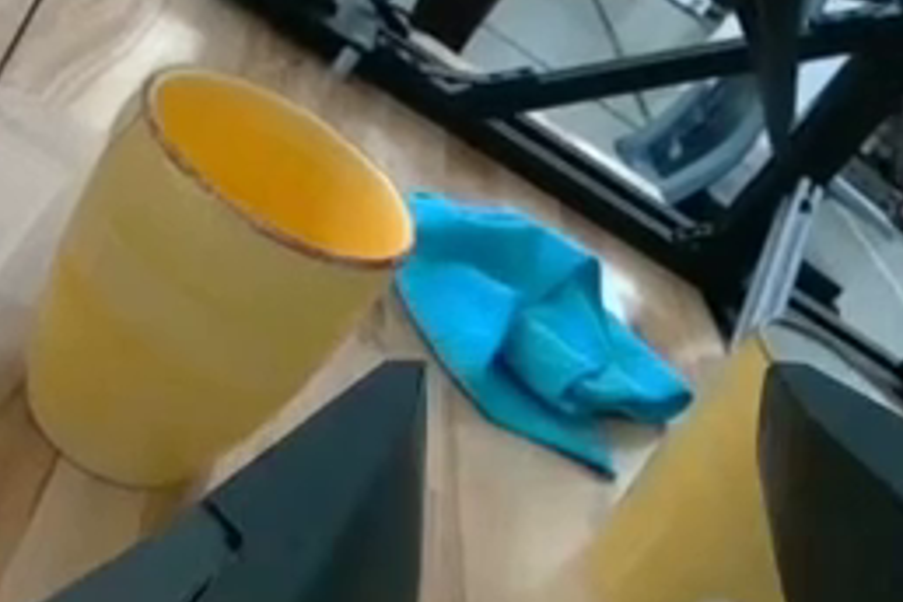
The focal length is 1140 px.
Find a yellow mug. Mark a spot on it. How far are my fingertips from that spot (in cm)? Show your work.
Where the fingertips would meet: pixel (614, 420), depth: about 11.0 cm
Yellow mug: pixel (239, 232), depth: about 28.9 cm
Forward = object depth - fingertip depth = 28.9 - 11.0 = 17.9 cm
Right of the fingertips: about -7.9 cm
Down from the fingertips: about -1.6 cm
Straight-line distance = sqrt(forward^2 + right^2 + down^2) = sqrt(17.9^2 + (-7.9)^2 + (-1.6)^2) = 19.6 cm
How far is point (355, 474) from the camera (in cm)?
8.0
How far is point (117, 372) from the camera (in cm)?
31.3
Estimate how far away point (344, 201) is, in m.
0.351
